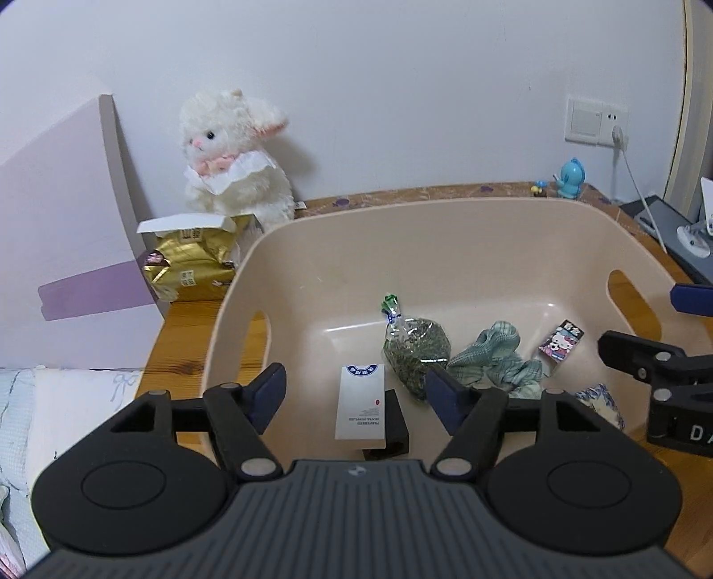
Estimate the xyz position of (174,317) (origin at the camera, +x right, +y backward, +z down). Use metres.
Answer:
(-0.226, -0.367, 0.033)

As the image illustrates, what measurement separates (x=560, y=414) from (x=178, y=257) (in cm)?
40.3

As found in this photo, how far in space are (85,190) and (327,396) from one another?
52.7 cm

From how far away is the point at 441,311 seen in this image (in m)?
0.314

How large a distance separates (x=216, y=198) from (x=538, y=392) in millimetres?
409

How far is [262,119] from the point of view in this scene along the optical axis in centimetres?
38.0

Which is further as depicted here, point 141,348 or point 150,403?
point 141,348

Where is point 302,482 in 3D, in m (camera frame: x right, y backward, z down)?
(-0.011, -0.056, 0.037)

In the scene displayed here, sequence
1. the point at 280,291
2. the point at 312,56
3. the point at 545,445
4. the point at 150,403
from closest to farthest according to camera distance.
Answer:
the point at 545,445
the point at 150,403
the point at 280,291
the point at 312,56

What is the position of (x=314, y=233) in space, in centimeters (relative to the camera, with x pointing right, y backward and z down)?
(-3.4, -26.1, -4.5)

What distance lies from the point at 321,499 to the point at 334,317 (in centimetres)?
26.1

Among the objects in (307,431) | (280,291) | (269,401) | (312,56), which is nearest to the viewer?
(269,401)

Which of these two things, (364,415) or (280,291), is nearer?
(364,415)

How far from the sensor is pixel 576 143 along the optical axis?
495 millimetres

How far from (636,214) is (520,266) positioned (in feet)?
1.619

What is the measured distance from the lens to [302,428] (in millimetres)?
242

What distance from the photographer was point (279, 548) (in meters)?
0.039

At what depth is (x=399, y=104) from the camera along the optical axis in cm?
45.8

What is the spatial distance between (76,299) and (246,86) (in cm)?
53.7

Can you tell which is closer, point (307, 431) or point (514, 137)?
point (307, 431)

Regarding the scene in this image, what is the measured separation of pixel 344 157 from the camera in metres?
0.513

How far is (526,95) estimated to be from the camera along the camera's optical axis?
1.449ft

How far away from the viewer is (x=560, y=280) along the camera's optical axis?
11.22 inches
